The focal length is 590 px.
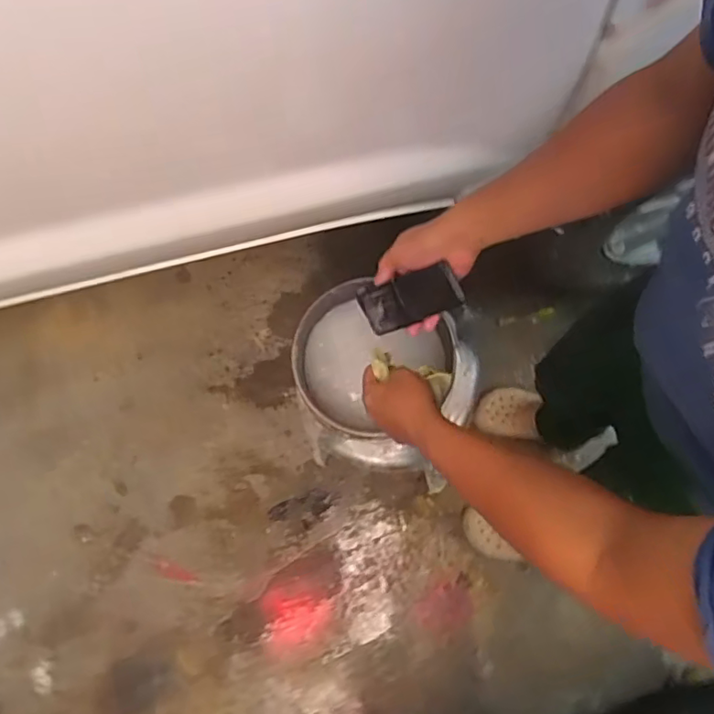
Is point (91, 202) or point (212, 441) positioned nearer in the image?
point (91, 202)

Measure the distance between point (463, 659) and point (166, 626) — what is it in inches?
28.18

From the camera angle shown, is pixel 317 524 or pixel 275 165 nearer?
pixel 275 165

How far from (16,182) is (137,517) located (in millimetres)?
1060

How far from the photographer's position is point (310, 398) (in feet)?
2.726

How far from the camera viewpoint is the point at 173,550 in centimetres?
147.1

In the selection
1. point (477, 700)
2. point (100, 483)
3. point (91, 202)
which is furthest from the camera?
point (100, 483)

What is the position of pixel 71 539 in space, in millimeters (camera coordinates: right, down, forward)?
(-731, 468, 1510)

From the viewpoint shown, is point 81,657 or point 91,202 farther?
point 81,657

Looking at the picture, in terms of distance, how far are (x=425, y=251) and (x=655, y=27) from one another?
0.331 m

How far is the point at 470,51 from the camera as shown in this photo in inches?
25.16

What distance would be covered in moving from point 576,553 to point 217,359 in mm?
1284

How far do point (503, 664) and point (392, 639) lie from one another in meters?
0.261

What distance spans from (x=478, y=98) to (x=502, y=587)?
3.657 feet

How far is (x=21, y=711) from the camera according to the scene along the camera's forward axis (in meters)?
1.413

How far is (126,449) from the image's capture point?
1.557 meters

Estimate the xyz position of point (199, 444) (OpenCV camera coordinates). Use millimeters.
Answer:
(-403, 223, 1504)

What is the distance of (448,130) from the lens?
0.735 metres

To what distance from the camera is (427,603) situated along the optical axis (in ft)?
4.650

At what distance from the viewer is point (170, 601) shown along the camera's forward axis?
1.440 metres

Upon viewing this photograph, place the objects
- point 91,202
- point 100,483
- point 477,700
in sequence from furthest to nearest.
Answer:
point 100,483, point 477,700, point 91,202

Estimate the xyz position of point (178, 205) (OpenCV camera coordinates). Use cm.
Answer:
(-22.8, -19.3, 75.0)

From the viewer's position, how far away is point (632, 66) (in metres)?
0.674
